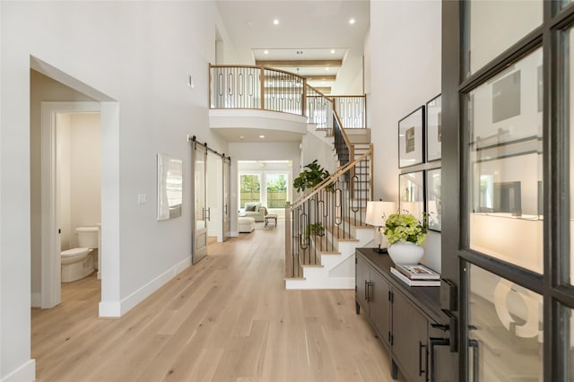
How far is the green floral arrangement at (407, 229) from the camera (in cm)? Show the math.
Edge pixels: (384, 230), (426, 230)
True span ~ 34.0 cm
Span in pixels = 426 - 384 = 42 px
Focal length ~ 280 px
Distance = focal length * true span / span in pixels = 280 * 34.0 / 42 = 226.7 cm
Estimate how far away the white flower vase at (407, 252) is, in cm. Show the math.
Edge pixels: (387, 252), (424, 252)
True span ~ 28.9 cm
Span in pixels = 424 - 387 = 37 px
Distance = focal length * true span / span in pixels = 280 * 28.9 / 37 = 218.7 cm
